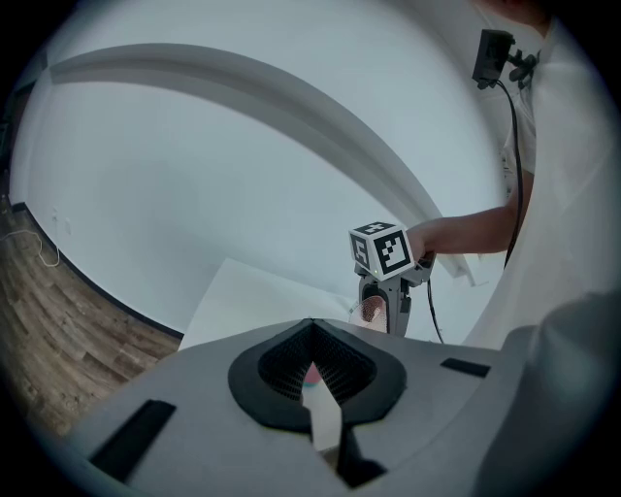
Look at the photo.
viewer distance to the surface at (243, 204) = 573 millimeters
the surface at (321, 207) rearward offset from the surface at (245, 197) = 99 millimeters
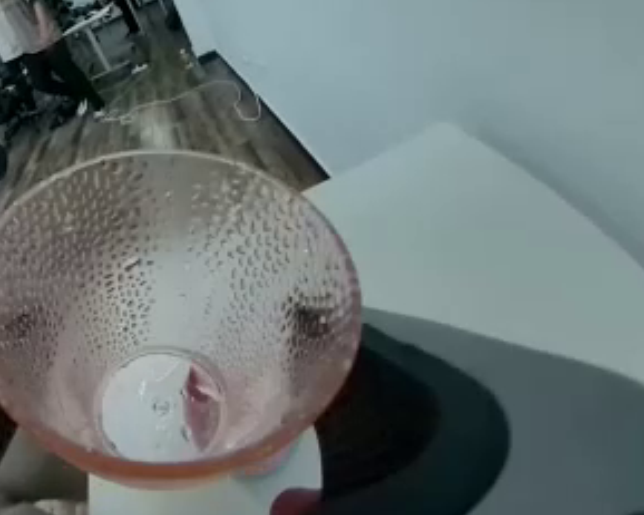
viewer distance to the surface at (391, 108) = 782 millimeters
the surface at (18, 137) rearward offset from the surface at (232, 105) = 434 millimeters
